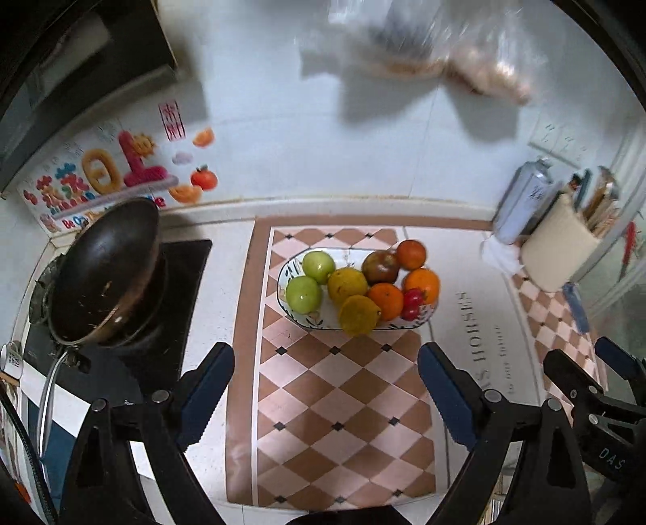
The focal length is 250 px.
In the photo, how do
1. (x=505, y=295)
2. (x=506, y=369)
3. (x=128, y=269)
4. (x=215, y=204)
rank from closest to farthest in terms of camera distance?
(x=506, y=369) < (x=128, y=269) < (x=505, y=295) < (x=215, y=204)

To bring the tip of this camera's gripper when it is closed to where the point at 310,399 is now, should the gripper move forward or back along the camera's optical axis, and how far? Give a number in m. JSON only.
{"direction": "forward", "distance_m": 0.199}

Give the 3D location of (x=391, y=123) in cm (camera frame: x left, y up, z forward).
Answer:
(-11.9, 26.7, 36.9)

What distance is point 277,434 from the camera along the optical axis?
0.30 meters

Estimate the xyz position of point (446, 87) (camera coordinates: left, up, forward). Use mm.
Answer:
(-209, 319, 294)

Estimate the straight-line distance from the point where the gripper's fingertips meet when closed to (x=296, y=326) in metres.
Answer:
0.27

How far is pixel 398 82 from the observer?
0.30 meters

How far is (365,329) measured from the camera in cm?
33.0

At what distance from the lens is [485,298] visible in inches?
16.62

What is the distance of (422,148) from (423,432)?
1.625ft

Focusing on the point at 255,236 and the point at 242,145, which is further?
the point at 255,236

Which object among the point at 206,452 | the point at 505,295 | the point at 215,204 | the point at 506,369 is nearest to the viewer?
the point at 206,452

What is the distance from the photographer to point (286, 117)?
0.36 metres

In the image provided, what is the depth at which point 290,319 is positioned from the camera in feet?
1.32

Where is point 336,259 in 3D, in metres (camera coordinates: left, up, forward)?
(-0.022, 0.025, 0.452)

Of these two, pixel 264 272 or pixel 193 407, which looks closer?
pixel 193 407

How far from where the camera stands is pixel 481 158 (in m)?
0.41

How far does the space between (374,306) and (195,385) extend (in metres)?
0.28

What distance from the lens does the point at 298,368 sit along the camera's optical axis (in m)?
0.35

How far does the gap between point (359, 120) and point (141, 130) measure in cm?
42.0

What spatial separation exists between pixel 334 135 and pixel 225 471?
57.7 centimetres

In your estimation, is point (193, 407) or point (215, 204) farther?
point (215, 204)

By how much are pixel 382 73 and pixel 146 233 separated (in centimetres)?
47.9

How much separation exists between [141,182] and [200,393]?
571mm

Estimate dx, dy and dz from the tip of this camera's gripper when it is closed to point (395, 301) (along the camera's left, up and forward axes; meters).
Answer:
(-0.109, -0.006, 0.232)

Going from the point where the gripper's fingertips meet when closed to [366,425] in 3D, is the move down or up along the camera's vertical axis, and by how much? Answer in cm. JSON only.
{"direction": "down", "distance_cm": 18.3}

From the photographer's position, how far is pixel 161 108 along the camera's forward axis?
299 millimetres
